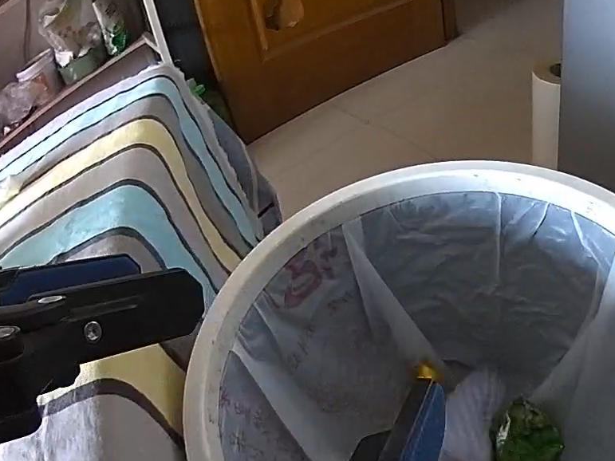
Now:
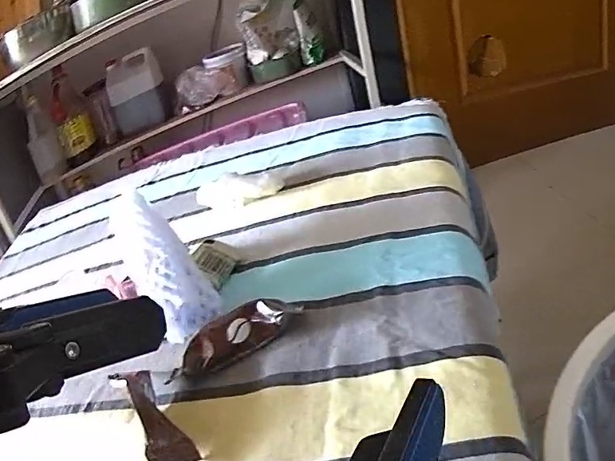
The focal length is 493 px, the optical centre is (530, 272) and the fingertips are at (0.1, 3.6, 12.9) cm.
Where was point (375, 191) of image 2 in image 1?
[84, 165]
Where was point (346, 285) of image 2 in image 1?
[34, 263]
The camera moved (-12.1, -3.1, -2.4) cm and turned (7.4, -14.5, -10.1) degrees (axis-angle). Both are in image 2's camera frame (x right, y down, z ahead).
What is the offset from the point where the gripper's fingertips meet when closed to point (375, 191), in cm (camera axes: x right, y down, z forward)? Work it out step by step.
Match in image 1: (84, 165)
Lens distortion: too large to triangulate
Estimated depth ~ 34.2 cm
Right of the camera ~ -11.3 cm
Down from the camera ~ -5.8 cm
From the fingertips = (right, down, depth) - fingertips = (-11.3, -5.8, 34.2) - (0.1, 3.6, 12.9) = (-11.4, -9.4, 21.3) cm
If I closed now, would that point be between the fingertips? no
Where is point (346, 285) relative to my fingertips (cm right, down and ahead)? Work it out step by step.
Match in image 1: (34, 263)
Lens distortion: too large to triangulate
Estimated depth ~ 26.1 cm
Right of the camera ~ -10.3 cm
Down from the camera ~ 0.8 cm
From the fingertips = (right, down, depth) - fingertips = (-10.3, 0.8, 26.1) - (0.1, 3.6, 12.9) = (-10.4, -2.8, 13.2) cm
If I closed now, would that point be between the fingertips? no
